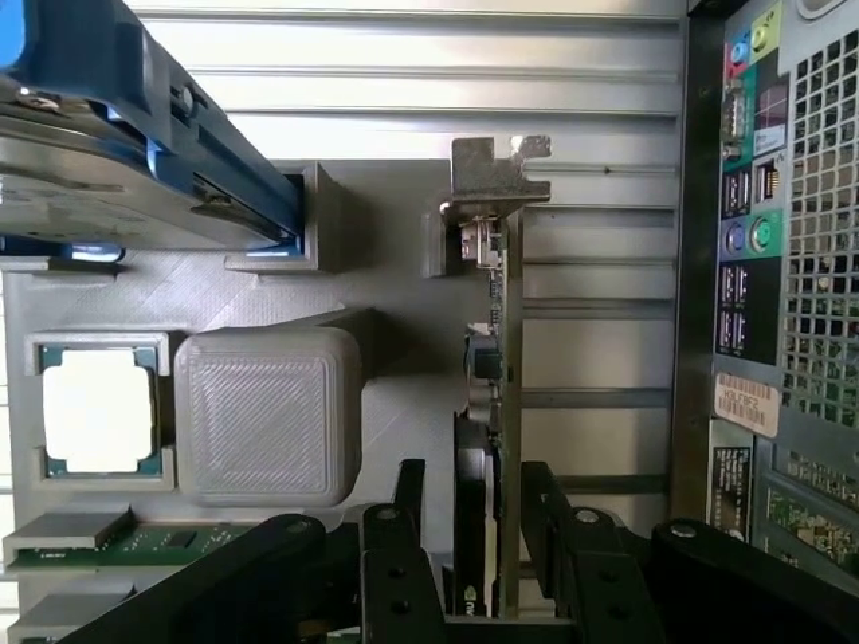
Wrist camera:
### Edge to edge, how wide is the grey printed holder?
about 29 mm

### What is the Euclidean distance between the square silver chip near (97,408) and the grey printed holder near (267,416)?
about 165 mm

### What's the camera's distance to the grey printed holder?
about 83 mm

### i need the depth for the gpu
about 150 mm

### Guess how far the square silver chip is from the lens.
about 208 mm

